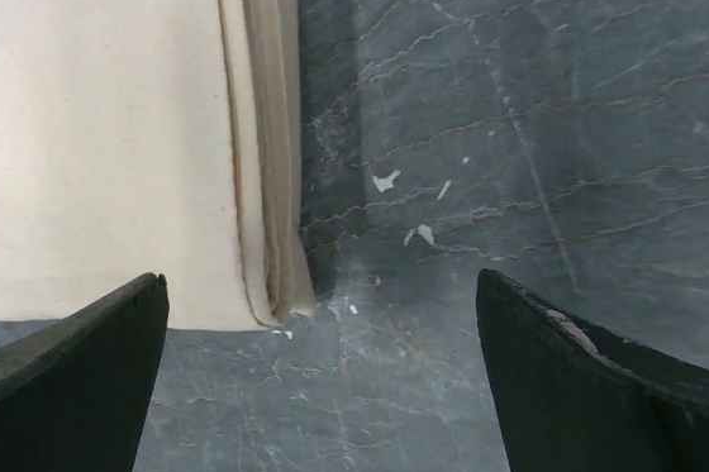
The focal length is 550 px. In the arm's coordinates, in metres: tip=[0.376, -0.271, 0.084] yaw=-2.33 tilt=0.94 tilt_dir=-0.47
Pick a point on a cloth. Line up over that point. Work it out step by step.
Cloth: at (99, 25)
Spot straight below the gripper: (383, 265)
Error right in the picture ≈ -0.090 m
Error up in the picture ≈ 0.088 m
Picture right, in the arm's axes = (cos(yaw), sin(yaw)) = (cos(-2.33), sin(-2.33)) = (-0.688, -0.725)
Picture up, in the arm's axes = (-sin(yaw), cos(yaw)) = (0.725, -0.688)
Move = error right × picture right + error up × picture up = -0.090 × (-0.688, -0.725) + 0.088 × (0.725, -0.688) = (0.126, 0.005) m
Goal = tip + move = (0.376, -0.271) + (0.126, 0.005) = (0.502, -0.266) m
Length of the move = √(0.126² + 0.005²) = 0.126 m
Lined up before the move (within 0.02 m)? 0.126 ≥ 0.02, so no
